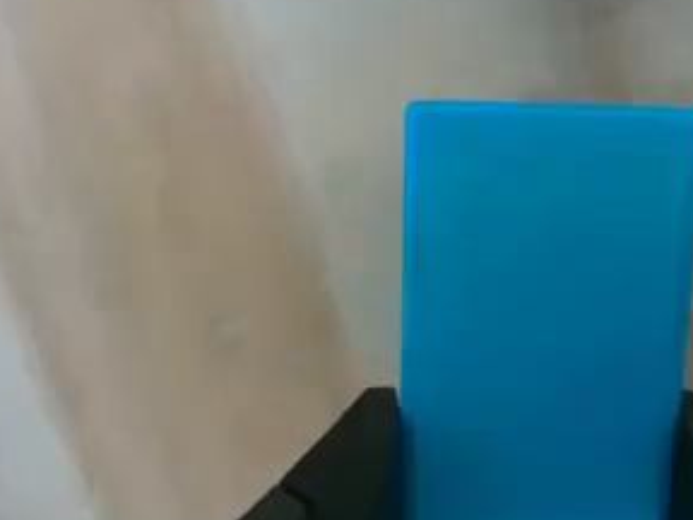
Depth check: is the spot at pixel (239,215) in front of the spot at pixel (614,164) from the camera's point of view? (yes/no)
No
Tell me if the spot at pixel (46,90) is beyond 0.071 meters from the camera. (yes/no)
Yes
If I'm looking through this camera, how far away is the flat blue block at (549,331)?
0.088 meters
